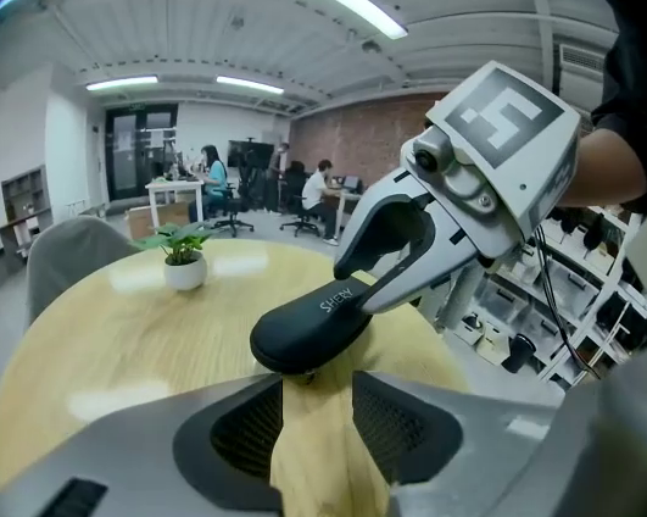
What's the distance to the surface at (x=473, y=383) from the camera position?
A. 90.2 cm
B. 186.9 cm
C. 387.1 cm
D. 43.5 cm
A
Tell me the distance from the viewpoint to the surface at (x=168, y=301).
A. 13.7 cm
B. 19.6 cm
B
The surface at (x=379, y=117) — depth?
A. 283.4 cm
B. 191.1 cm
A
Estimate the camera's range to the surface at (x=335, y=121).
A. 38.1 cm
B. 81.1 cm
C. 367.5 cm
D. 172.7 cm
C
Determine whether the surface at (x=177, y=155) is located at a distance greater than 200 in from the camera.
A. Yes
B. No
B
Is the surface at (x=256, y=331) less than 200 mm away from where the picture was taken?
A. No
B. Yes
B
